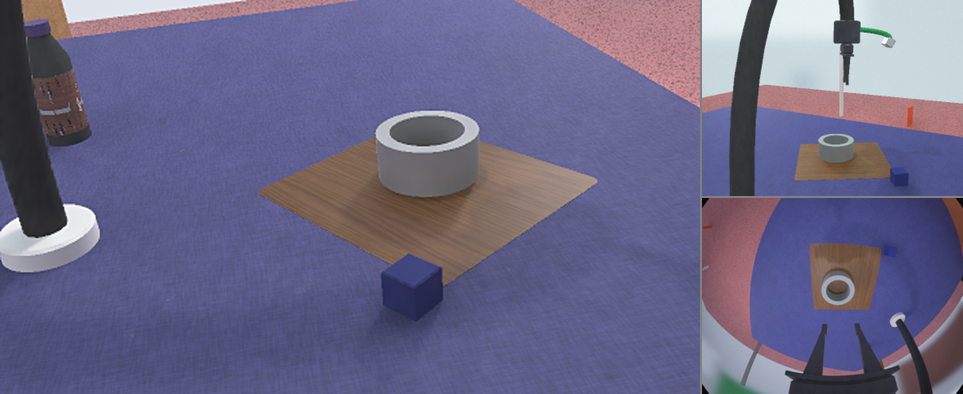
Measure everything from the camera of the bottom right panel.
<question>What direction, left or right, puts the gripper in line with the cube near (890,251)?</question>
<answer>Right</answer>
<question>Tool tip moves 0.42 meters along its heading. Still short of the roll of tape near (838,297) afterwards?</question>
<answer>No</answer>
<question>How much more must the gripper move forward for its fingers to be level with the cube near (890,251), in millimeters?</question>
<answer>180 millimeters</answer>
